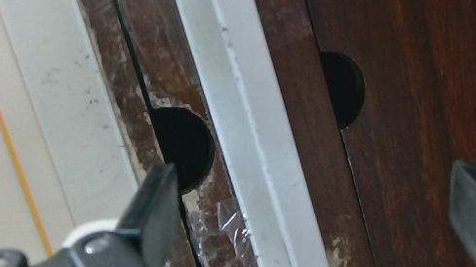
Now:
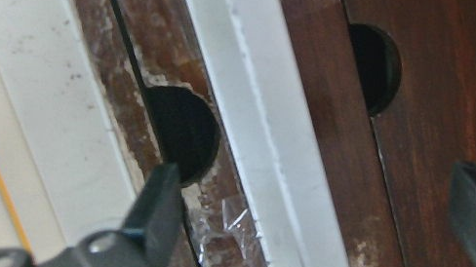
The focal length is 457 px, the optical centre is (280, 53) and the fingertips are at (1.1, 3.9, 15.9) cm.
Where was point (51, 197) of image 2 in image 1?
[71, 205]
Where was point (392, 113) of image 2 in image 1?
[358, 125]
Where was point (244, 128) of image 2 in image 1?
[235, 140]
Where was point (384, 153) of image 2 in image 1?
[353, 160]
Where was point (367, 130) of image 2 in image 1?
[337, 140]
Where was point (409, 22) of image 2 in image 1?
[369, 50]
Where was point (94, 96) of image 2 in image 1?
[108, 118]
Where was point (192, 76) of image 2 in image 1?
[191, 98]
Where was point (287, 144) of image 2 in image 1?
[273, 149]
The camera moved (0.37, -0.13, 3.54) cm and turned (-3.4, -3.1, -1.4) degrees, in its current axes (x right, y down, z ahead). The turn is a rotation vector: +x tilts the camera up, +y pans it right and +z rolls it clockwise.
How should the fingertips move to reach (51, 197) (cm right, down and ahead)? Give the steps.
In image 1: (71, 205)
Lens distortion: small
Corrected for the turn = (71, 205) rotated by (3.4, 3.1, 1.4) degrees = (100, 168)
Disparity in x = 100 - 51 = 49 px
Pixels from centre = 100 - 280 = -180 px
Depth = (focal length · move right - pixels from centre · move ahead) / disparity = (457 · 0.37 - (-180) · 3.54) / 49 = (169.09 - (-637.2)) / 49 = 806.29 / 49 = 16.5 cm
Right of the camera = (x - centre x) · depth / focal length = (51 - 280) · 16.5 / 457 = -8.3 cm
Down from the camera = (y - centre y) · depth / focal length = (197 - 53) · 16.5 / 457 = 5.2 cm
Offset = (right, down, depth) - fingertips = (-8.3, 5.2, 16.5) - (1.1, 3.9, 15.9) = (-9.4, 1.3, 0.6) cm
Between the fingers? no
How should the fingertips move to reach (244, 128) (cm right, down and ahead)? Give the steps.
In image 1: (235, 140)
Lens distortion: small
Corrected for the turn = (235, 140) rotated by (3.4, 3.1, 1.4) degrees = (258, 111)
Disparity in y = 111 - 128 = -17 px
Pixels from centre = 111 - 53 = 58 px
Depth = (focal length · move down - pixels from centre · move ahead) / disparity = (457 · (-0.13) - 58 · 3.54) / (-17) = (-59.41 - 205.32) / (-17) = -264.73 / (-17) = 15.6 cm
Right of the camera = (x - centre x) · depth / focal length = (244 - 280) · 15.6 / 457 = -1.2 cm
Down from the camera = (y - centre y) · depth / focal length = (128 - 53) · 15.6 / 457 = 2.6 cm
Offset = (right, down, depth) - fingertips = (-1.2, 2.6, 15.6) - (1.1, 3.9, 15.9) = (-2.3, -1.3, -0.3) cm
Between the fingers? maybe
